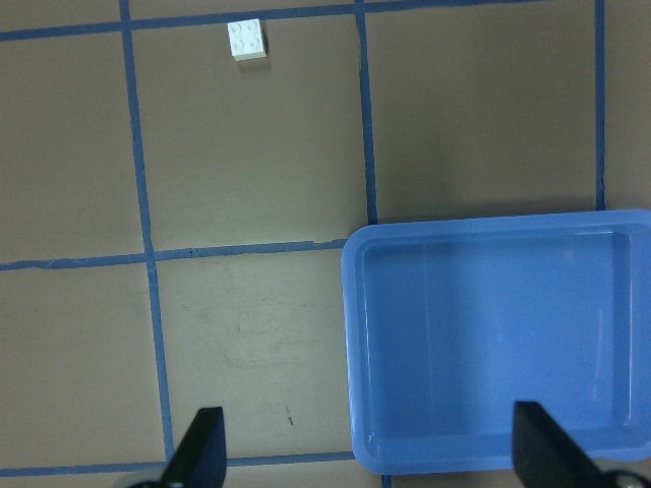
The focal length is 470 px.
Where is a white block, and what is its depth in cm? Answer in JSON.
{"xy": [245, 35], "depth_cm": 46.4}
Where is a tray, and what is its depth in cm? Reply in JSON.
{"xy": [475, 315], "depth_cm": 50.7}
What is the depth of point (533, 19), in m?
0.480
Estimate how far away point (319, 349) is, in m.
0.513
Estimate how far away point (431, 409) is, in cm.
51.6
